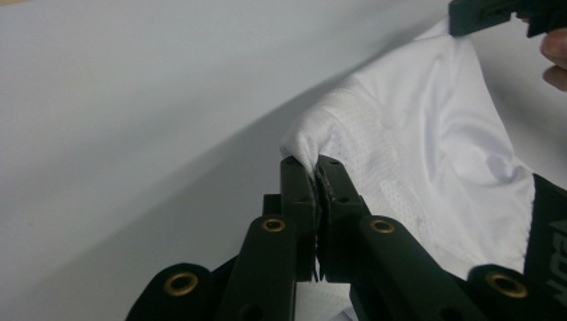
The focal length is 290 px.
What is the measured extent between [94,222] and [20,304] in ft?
0.12

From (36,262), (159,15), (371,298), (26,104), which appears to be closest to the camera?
(371,298)

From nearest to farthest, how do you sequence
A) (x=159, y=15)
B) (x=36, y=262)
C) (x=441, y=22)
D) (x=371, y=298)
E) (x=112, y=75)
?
1. (x=371, y=298)
2. (x=36, y=262)
3. (x=112, y=75)
4. (x=159, y=15)
5. (x=441, y=22)

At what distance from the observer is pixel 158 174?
0.15 meters

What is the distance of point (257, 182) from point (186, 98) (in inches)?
2.67

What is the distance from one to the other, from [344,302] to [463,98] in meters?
0.19

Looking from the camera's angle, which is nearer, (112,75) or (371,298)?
(371,298)

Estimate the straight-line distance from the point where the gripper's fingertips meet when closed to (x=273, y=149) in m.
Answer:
0.07

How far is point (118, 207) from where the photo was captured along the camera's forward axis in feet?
0.45

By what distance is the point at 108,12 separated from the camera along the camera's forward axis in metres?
0.19

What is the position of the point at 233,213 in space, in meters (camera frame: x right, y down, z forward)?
(-0.026, 0.028, 0.153)

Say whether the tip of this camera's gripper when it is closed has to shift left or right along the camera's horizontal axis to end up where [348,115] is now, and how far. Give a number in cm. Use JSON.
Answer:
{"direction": "right", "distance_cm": 2.7}

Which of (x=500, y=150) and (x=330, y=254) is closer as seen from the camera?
(x=330, y=254)

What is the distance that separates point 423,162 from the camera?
0.20 m

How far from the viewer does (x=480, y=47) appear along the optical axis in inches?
12.57

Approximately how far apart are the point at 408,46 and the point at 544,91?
22.1 centimetres

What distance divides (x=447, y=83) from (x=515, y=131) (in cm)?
10.4

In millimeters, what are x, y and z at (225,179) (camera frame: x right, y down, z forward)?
(-32, 11, 160)

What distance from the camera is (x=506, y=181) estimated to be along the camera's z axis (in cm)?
21.6

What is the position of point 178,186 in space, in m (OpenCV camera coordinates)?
(-0.055, 0.013, 0.151)

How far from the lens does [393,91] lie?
200mm

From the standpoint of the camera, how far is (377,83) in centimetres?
19.5

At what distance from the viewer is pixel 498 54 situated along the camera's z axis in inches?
12.74

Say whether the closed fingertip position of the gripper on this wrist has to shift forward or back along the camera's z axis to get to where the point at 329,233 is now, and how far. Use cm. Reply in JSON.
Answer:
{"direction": "back", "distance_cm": 3.4}

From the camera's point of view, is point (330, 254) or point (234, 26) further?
point (234, 26)

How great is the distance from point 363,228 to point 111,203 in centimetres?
12.1

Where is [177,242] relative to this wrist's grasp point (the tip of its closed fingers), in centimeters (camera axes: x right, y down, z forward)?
(-6.1, 3.2, 2.5)
